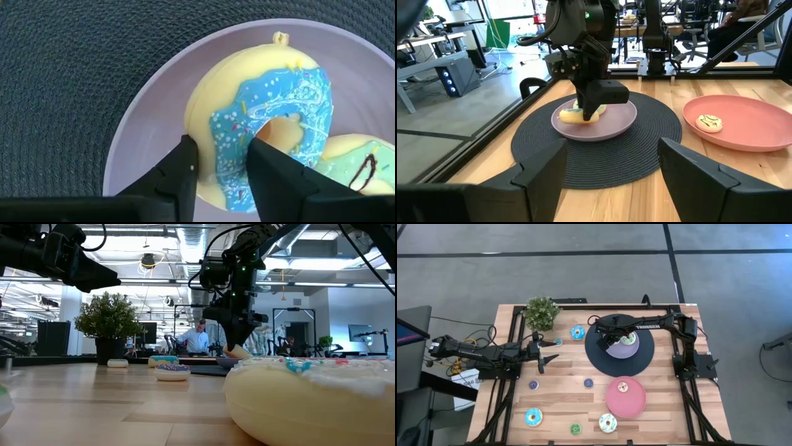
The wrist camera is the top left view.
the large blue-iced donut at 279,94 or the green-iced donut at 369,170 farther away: The green-iced donut.
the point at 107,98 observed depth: 146 millimetres.
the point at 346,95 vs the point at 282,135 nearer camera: The point at 282,135.
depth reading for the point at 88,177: 152 millimetres.
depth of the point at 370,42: 147 millimetres.
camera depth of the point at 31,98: 144 millimetres.
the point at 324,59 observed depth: 143 millimetres.
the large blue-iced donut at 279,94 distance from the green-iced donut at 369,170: 84 millimetres.
